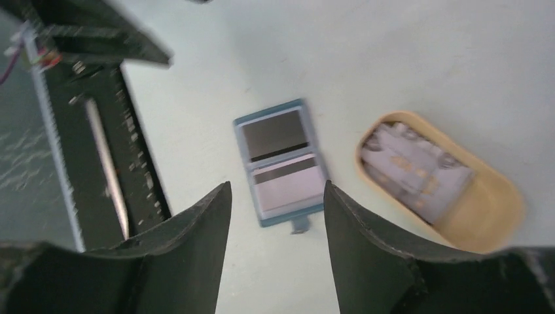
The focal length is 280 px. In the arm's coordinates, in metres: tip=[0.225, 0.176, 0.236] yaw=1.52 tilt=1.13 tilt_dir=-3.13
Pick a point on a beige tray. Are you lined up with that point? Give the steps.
Beige tray: at (476, 226)
Where the gripper would land, going straight down: (297, 208)
Error right in the image ~ 0.213 m
Error up in the image ~ -0.020 m
Image right, in the arm's axes = (cos(yaw), sin(yaw)) = (cos(1.52), sin(1.52)) = (0.051, 0.999)
Image up, in the arm's axes = (-sin(yaw), cos(yaw)) = (-0.999, 0.051)
Move = error right * image right + error up * image up = 0.213 * (0.051, 0.999) + (-0.020) * (-0.999, 0.051) = (0.031, 0.212) m
Target = tip + move = (0.225, 0.176) + (0.031, 0.212) = (0.256, 0.388) m
Distance to move = sqrt(0.031**2 + 0.212**2) = 0.214 m
Lined up (within 0.02 m)? 0.214 >= 0.02, so no
